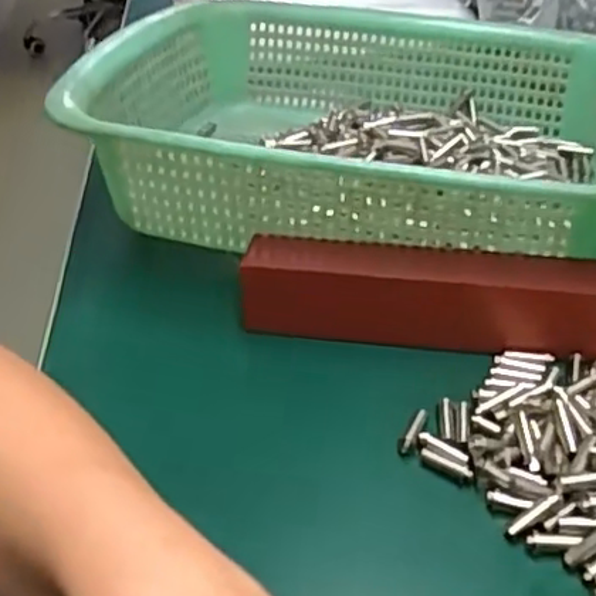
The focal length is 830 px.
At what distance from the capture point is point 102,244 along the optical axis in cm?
41.0

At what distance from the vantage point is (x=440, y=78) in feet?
1.71

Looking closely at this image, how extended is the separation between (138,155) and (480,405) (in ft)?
0.61

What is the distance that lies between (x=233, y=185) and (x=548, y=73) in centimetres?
23.8

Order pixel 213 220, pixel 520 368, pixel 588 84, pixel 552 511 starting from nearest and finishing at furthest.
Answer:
pixel 552 511, pixel 520 368, pixel 213 220, pixel 588 84

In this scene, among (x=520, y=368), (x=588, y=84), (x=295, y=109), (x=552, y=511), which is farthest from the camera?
(x=295, y=109)

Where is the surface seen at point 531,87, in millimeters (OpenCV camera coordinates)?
(148, -134, 505)

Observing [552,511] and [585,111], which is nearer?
[552,511]

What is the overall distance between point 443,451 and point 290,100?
0.32m

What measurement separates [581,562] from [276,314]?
6.43 inches

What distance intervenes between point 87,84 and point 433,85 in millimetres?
226

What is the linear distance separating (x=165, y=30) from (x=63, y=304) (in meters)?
0.19

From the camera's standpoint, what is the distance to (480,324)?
356mm

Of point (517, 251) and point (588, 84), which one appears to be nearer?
point (517, 251)

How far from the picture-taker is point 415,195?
35.2 cm

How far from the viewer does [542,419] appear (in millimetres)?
315

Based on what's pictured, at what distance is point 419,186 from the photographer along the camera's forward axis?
347 millimetres

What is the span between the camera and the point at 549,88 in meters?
0.50

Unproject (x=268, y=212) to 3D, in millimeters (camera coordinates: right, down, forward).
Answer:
(-13, -40, 380)

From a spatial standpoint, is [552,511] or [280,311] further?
[280,311]

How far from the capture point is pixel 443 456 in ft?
1.03

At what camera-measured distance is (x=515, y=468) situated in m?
0.30

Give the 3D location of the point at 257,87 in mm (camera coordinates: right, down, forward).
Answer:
(-27, -144, 555)
